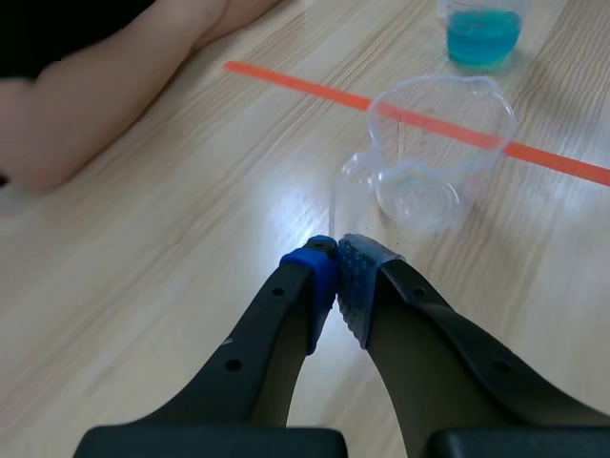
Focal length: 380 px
**From where this photo was taken, how far away is pixel (82, 121)? Roughly is fine.**
37 cm

**how far away is pixel (90, 388) from the camera in this shot
Roughly is fine.**
25 cm

**What is the distance between the camera and pixel (334, 124)? Roughly is fine.**
40 cm

**Give me the difference in range between pixel (140, 96) and pixel (271, 281), the first being farther. Roughly is fine.**
34 cm

